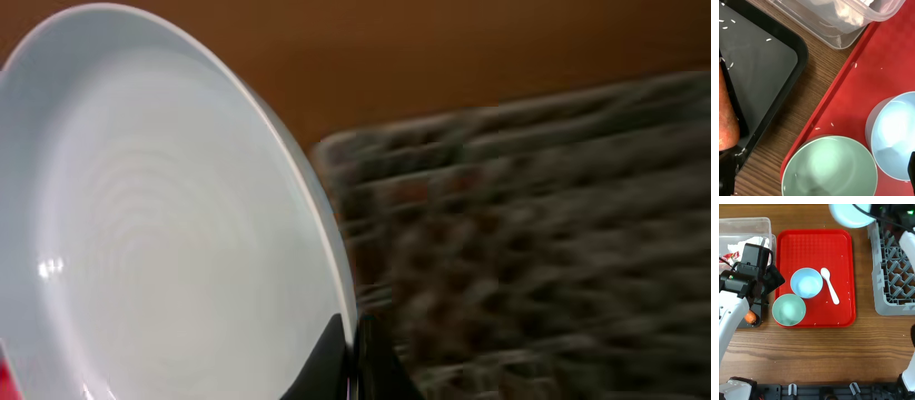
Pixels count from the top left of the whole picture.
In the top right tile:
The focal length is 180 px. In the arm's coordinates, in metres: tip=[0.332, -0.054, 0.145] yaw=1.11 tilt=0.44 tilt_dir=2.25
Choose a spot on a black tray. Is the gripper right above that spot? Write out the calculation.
Black tray: pixel (767, 65)
Spot straight below the gripper: (801, 115)
Error right in the picture ≈ -0.047 m
Error up in the picture ≈ 0.069 m
Picture right, in the arm's axes = (cos(yaw), sin(yaw)) = (cos(1.11), sin(1.11)) = (0.445, 0.896)
Picture up, in the arm's axes = (-sin(yaw), cos(yaw)) = (-0.896, 0.445)
Move = error right * picture right + error up * picture up = -0.047 * (0.445, 0.896) + 0.069 * (-0.896, 0.445) = (-0.083, -0.011) m
Goal = tip + move = (0.332, -0.054) + (-0.083, -0.011) = (0.249, -0.065) m
Distance to move = sqrt((-0.083)^2 + (-0.011)^2) = 0.084 m
Lined up (within 0.02 m)? 0.084 >= 0.02, so no
